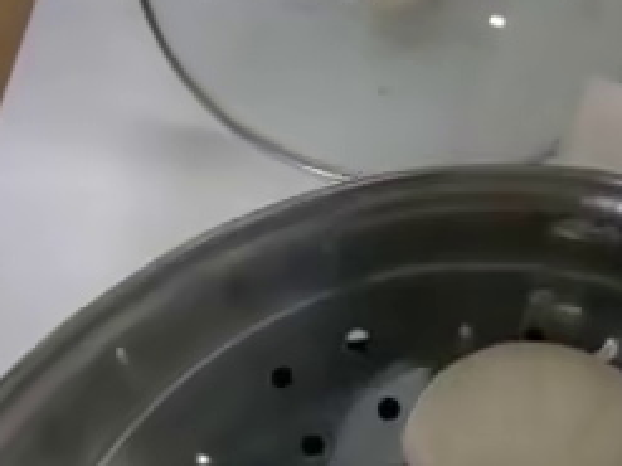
Pick the nearer of the spot at pixel (x=59, y=316) and the spot at pixel (x=142, y=404).
spot at pixel (x=142, y=404)
Pick the nearer of the spot at pixel (x=258, y=21) and the spot at pixel (x=230, y=447).
spot at pixel (x=230, y=447)
What is the depth value of the spot at pixel (x=605, y=437) in cm? Number only.
21.1
depth from camera for the spot at pixel (x=180, y=336)
(Unit: cm) Number only.
23.5
please estimate depth for the spot at pixel (x=84, y=374)
(Unit: cm) Number only.
20.7
For the log: distance between the spot at pixel (x=142, y=404) and the spot at pixel (x=258, y=21) in cm? Number only.
26.5
